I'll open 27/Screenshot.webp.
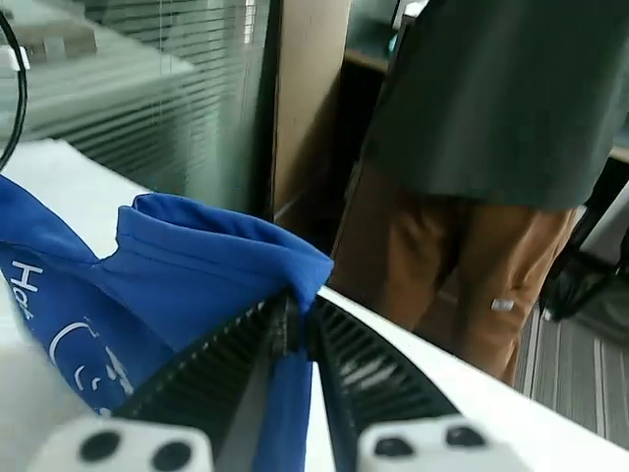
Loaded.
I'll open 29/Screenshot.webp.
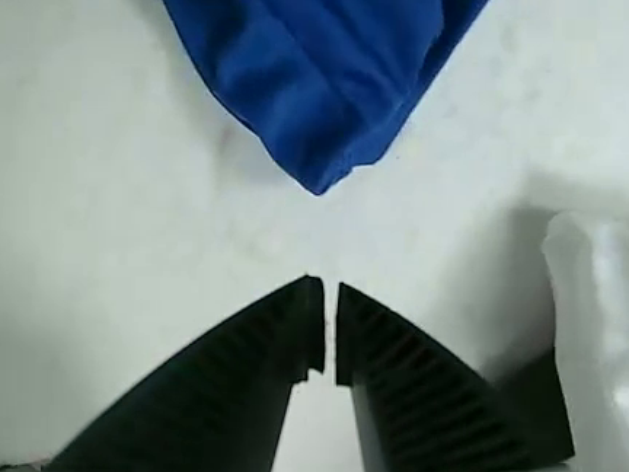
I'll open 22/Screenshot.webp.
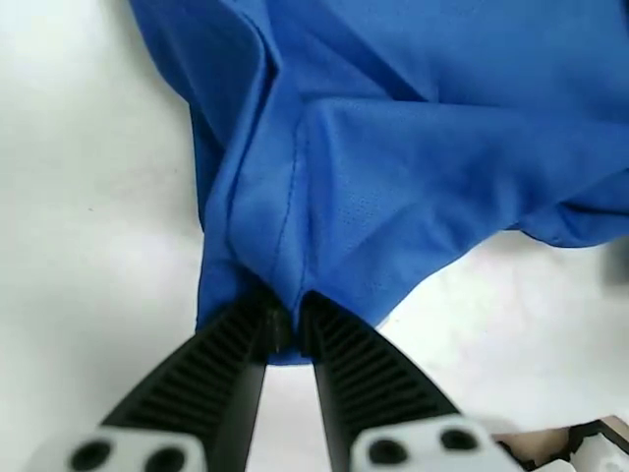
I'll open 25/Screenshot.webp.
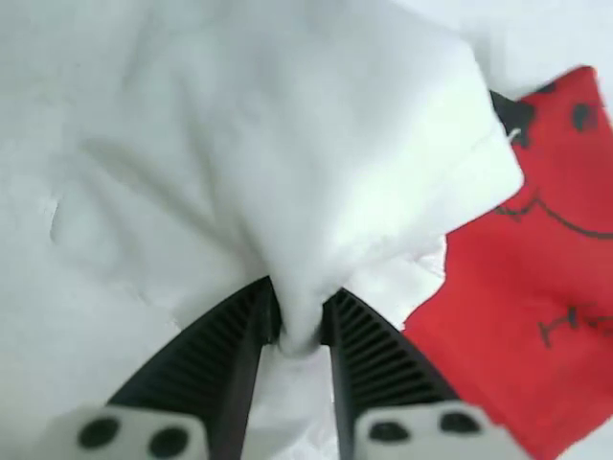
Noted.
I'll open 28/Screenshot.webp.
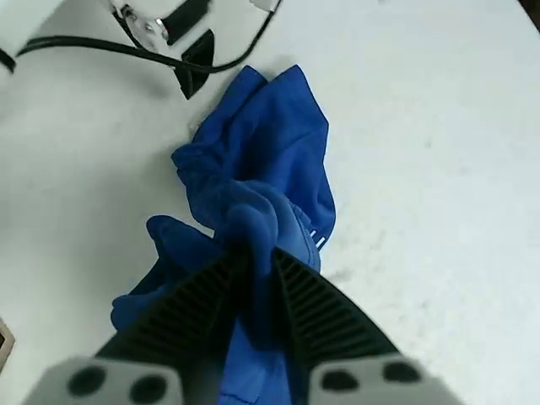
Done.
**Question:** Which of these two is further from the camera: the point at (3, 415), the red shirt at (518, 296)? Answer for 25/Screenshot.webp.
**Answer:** the point at (3, 415)

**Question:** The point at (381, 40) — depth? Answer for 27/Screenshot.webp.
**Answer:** about 100.6 inches

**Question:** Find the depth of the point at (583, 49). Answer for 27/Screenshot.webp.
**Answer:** about 28.4 inches

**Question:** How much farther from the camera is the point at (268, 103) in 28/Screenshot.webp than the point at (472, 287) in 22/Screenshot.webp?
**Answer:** 2.8 inches

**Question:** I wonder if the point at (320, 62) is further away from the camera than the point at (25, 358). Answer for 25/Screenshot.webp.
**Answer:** no

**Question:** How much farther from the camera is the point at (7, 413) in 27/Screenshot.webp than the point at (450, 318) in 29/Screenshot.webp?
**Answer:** 4.9 inches

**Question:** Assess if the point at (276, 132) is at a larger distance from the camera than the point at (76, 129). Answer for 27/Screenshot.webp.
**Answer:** yes

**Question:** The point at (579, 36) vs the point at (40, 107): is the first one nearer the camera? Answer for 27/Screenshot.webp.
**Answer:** yes

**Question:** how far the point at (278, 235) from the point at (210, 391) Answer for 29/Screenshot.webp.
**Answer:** about 6.3 inches

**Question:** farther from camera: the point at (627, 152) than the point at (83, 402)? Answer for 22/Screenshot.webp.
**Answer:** no

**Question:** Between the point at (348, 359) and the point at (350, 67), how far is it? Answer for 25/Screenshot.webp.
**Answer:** about 3.4 inches

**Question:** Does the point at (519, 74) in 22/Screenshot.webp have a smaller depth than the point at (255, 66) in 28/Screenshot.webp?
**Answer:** yes

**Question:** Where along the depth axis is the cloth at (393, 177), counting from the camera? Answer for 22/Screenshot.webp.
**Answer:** about 6.6 inches

